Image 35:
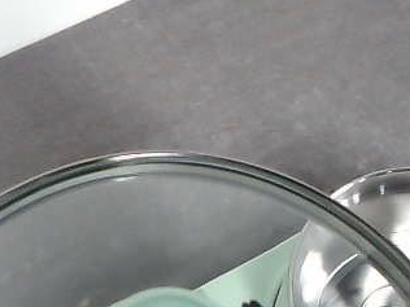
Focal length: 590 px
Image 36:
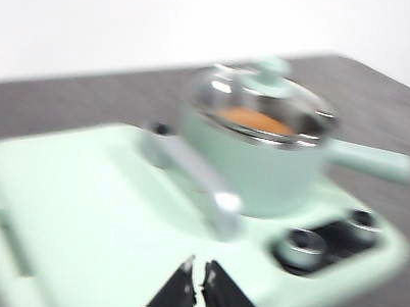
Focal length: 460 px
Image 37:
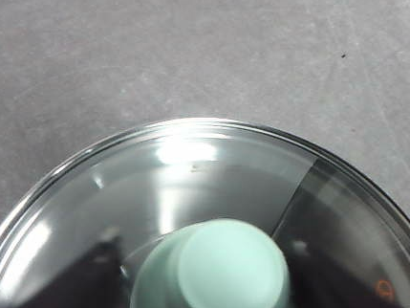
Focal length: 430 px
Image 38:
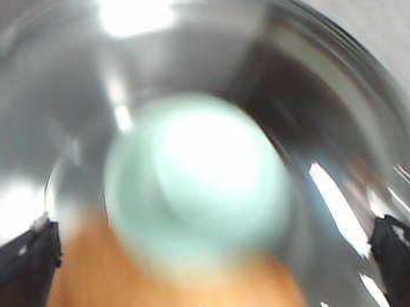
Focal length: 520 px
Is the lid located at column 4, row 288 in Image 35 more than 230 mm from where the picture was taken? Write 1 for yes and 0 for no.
0
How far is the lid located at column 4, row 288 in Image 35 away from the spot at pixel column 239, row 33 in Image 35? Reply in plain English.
Looks like 461 mm.
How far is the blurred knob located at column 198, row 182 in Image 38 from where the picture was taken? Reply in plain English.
I'd estimate 138 mm.
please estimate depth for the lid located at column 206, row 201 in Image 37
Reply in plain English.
It's about 185 mm away.
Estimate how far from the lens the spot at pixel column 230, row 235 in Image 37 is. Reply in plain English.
Somewhere near 113 mm.
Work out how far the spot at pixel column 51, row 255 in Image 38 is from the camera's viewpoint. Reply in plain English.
Looks like 123 mm.
